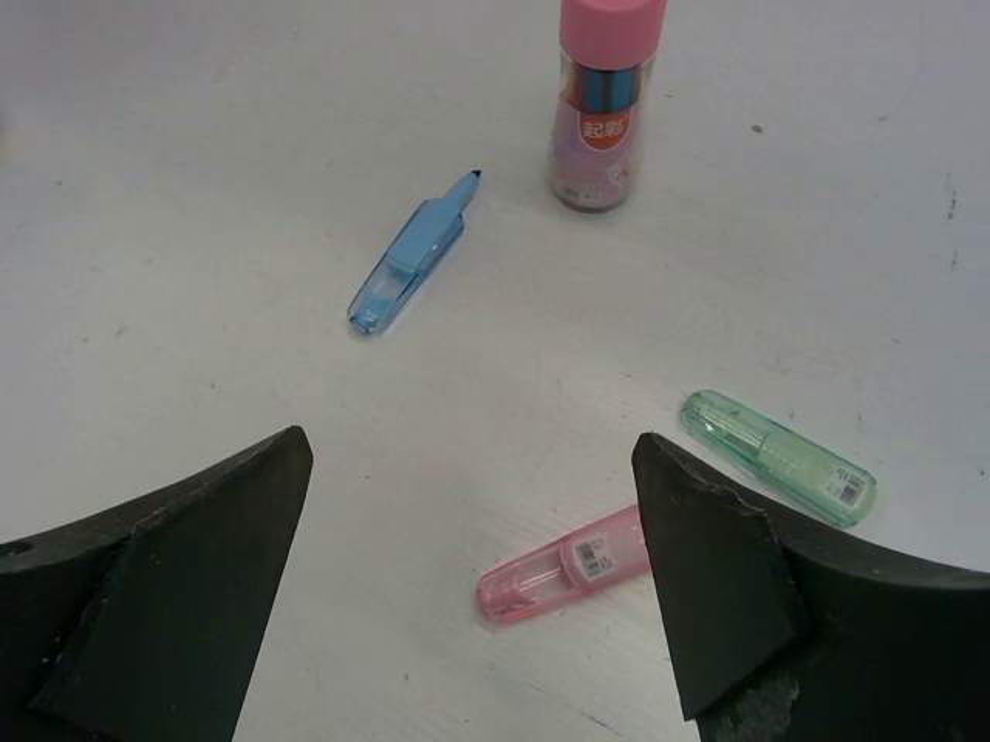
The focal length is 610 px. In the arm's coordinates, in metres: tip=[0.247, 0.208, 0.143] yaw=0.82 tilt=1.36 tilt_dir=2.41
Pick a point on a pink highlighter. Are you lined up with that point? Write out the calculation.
Pink highlighter: at (599, 555)
Where the gripper would land, going straight down: (502, 551)
Gap right in the picture ≈ 0.040 m
Gap up in the picture ≈ -0.005 m
Picture right, in the arm's axes = (cos(yaw), sin(yaw)) = (cos(0.82), sin(0.82)) = (0.682, 0.731)
Picture up, in the arm's axes = (-sin(yaw), cos(yaw)) = (-0.731, 0.682)
Move = gap right * picture right + gap up * picture up = 0.040 * (0.682, 0.731) + (-0.005) * (-0.731, 0.682) = (0.031, 0.026) m
Target = tip + move = (0.247, 0.208) + (0.031, 0.026) = (0.278, 0.234) m
Distance to move = sqrt(0.031^2 + 0.026^2) = 0.040 m
Lined up (within 0.02 m)? 0.040 >= 0.02, so no
